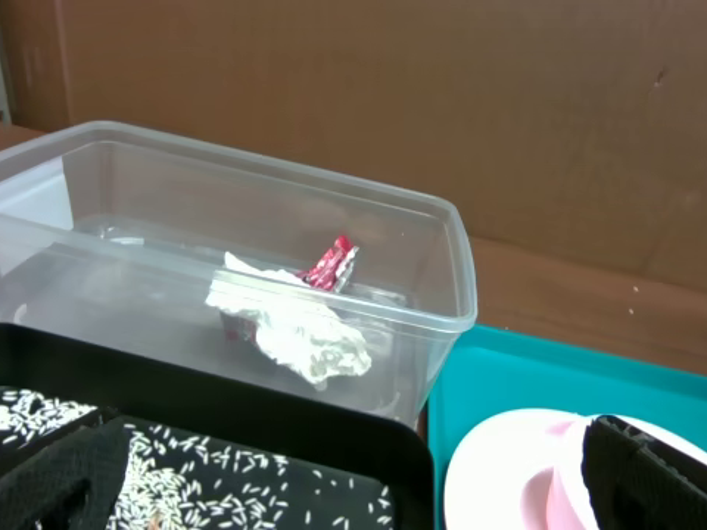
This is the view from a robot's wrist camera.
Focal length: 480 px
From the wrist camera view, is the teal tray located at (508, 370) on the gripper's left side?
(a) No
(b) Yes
a
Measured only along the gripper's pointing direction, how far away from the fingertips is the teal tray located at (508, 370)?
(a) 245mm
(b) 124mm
a
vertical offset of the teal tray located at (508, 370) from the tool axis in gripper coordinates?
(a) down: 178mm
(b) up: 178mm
a
